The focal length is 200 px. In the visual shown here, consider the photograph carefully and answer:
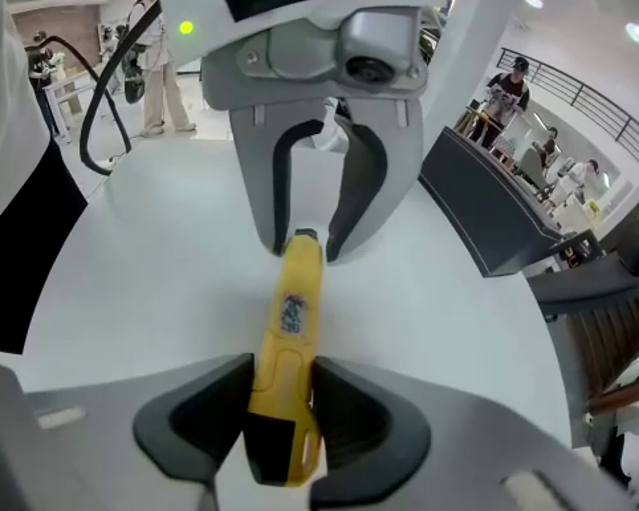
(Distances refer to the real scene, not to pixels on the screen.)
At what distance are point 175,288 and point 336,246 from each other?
0.12 m

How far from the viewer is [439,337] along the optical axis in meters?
0.15

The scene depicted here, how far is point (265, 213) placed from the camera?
0.12m

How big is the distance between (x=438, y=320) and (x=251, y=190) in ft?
0.60

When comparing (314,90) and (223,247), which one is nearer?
(314,90)

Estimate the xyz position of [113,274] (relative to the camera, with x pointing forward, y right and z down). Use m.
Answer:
(0.104, -0.156, 0.014)

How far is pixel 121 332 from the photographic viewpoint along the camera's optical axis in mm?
86

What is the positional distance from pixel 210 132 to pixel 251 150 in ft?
6.14

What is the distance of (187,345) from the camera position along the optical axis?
0.10 metres

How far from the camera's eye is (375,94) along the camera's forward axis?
81 millimetres

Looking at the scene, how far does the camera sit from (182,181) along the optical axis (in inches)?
7.12

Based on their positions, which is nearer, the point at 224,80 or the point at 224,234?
the point at 224,80

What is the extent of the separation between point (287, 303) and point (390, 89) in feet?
0.40

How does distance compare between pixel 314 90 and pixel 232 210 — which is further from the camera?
pixel 232 210

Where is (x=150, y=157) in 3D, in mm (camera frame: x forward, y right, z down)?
(196, -223, -137)

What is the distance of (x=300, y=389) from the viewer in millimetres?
86

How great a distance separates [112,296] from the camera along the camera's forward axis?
0.10 metres

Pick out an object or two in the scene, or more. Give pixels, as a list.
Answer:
- knife (289, 324)
